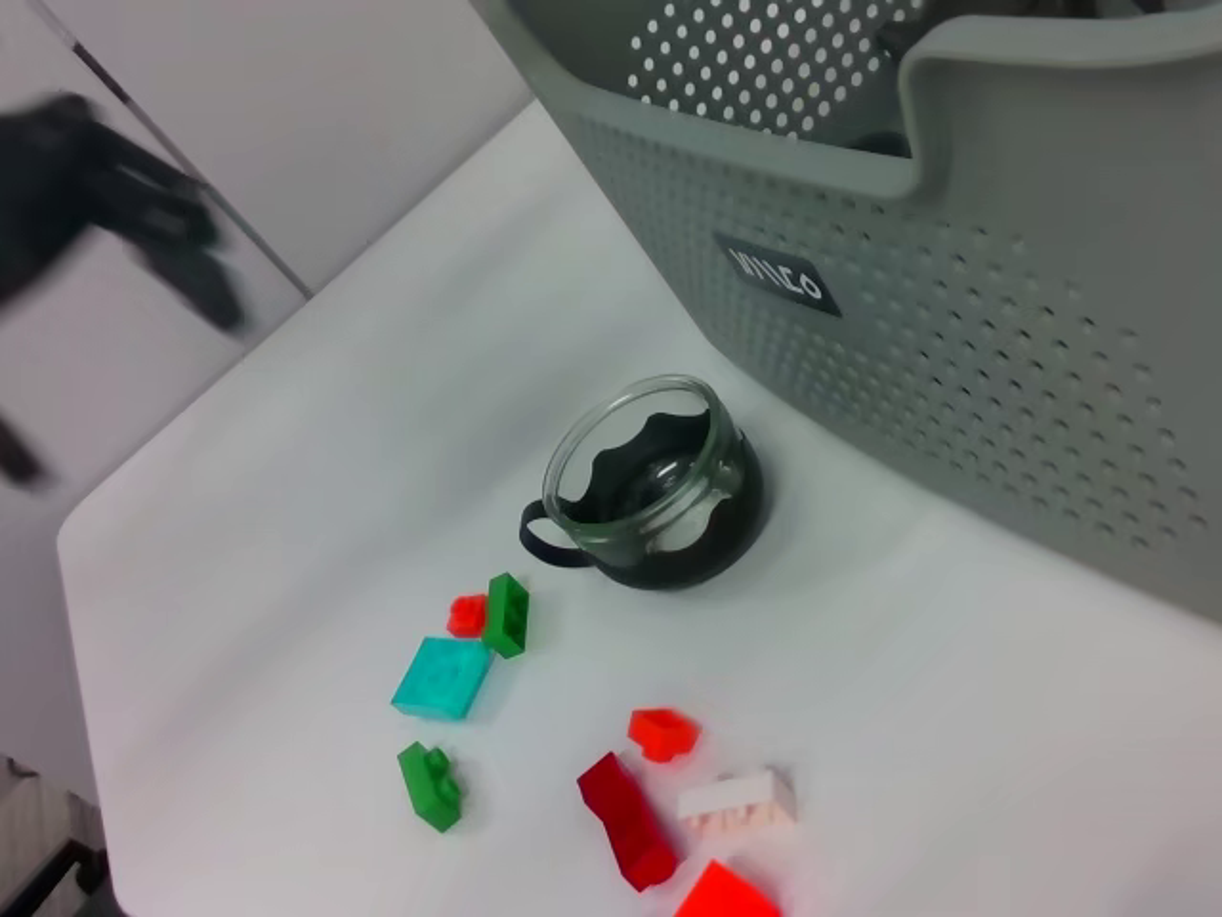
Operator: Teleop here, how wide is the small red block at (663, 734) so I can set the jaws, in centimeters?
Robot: 2.3cm
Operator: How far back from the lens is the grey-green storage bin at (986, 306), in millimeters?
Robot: 259mm
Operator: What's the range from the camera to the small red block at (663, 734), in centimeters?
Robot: 36.6cm
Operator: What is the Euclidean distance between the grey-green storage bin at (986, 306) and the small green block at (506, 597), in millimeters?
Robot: 246mm
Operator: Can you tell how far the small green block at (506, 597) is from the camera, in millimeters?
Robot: 452mm
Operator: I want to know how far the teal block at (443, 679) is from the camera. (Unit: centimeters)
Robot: 44.5cm
